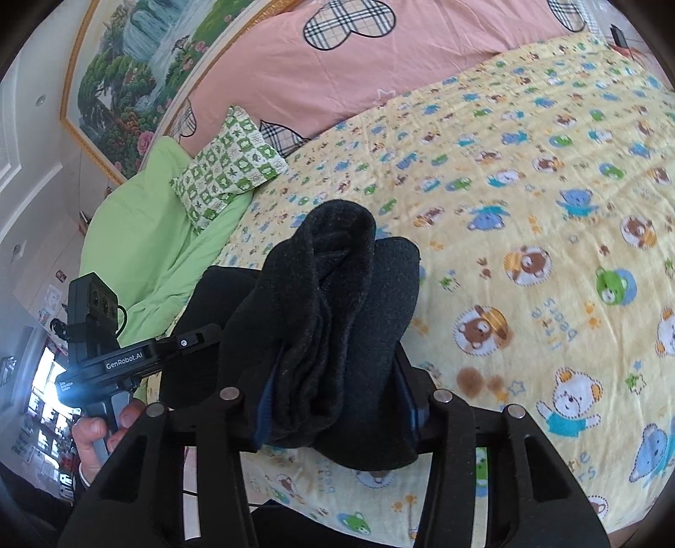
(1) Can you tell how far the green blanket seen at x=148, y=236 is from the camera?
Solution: 67.8 centimeters
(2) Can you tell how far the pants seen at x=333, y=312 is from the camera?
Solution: 10.9 centimeters
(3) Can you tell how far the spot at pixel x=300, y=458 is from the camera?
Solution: 16.9 centimeters
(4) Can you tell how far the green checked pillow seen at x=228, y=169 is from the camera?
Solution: 64.3 centimeters
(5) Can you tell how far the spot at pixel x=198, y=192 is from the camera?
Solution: 67.2 centimeters
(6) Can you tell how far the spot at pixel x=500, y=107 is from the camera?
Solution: 25.9 centimeters
